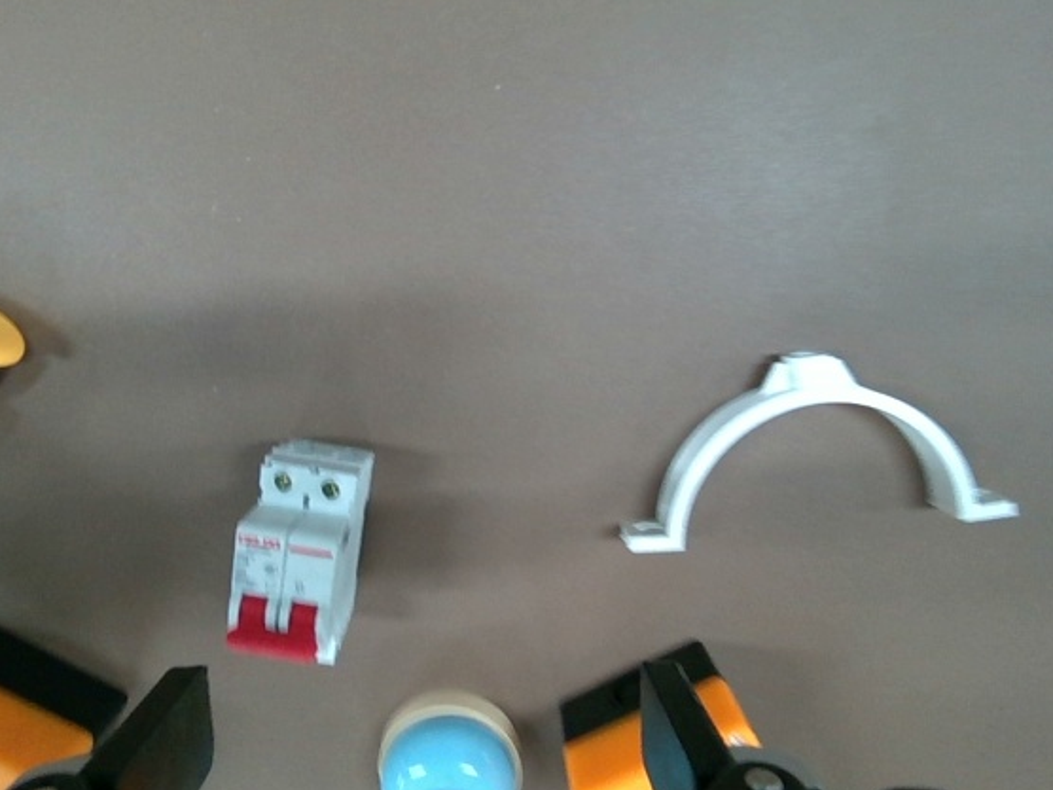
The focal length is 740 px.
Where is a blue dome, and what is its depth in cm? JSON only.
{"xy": [449, 770], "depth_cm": 29.4}
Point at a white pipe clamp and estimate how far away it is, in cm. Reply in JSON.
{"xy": [807, 381], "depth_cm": 27.9}
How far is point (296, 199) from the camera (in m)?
0.28
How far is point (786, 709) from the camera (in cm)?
32.5
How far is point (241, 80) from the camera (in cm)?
27.6
